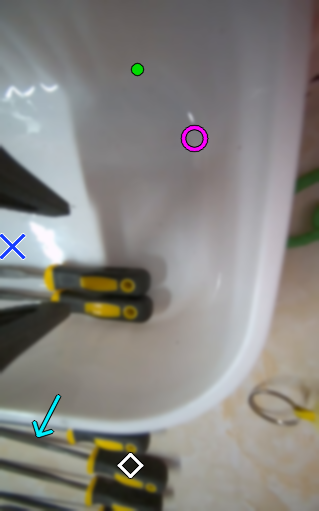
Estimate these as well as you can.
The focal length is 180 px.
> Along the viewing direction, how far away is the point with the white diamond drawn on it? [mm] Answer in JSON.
{"result_mm": 145}
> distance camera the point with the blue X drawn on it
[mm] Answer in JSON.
{"result_mm": 125}
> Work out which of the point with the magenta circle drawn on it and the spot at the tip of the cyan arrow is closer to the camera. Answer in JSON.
{"result": "point with the magenta circle drawn on it"}
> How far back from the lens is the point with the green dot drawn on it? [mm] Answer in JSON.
{"result_mm": 95}
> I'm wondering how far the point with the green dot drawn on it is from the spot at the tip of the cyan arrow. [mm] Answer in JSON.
{"result_mm": 285}
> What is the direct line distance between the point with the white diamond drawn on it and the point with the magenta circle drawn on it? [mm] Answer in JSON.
{"result_mm": 242}
